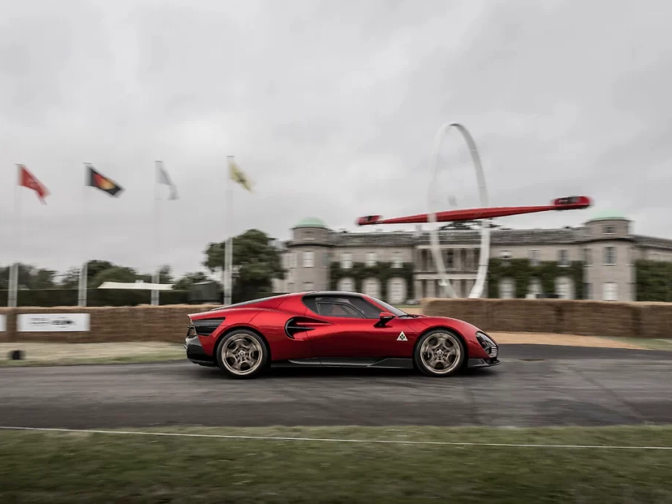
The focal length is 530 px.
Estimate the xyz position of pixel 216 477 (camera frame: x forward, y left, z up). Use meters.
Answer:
(3.29, 0.74, -1.39)

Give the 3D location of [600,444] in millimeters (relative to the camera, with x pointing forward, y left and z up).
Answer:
(4039, -2010, -1462)

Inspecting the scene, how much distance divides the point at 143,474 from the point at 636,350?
1191 cm

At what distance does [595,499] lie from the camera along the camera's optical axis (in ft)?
9.72

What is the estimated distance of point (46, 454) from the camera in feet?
12.7

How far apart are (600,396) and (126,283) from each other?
236 feet

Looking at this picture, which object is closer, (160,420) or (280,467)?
(280,467)

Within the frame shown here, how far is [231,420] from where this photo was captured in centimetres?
500

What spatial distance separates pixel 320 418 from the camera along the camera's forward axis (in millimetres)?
5063

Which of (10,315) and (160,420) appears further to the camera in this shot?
(10,315)

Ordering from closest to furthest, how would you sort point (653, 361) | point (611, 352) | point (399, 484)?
point (399, 484) < point (653, 361) < point (611, 352)

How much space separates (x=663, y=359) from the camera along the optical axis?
1005 centimetres

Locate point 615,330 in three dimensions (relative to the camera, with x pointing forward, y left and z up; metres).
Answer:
(17.01, -8.94, -2.53)

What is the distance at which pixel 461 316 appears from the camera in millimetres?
17765

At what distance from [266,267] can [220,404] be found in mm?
66146

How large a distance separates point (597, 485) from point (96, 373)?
7.43m

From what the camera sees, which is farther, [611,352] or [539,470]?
[611,352]

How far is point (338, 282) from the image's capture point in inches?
2847

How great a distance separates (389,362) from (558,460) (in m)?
3.79

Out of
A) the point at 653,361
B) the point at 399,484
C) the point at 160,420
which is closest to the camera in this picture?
the point at 399,484

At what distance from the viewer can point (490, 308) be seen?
17976 millimetres

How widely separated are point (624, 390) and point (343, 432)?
3970mm

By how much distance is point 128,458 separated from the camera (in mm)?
3710
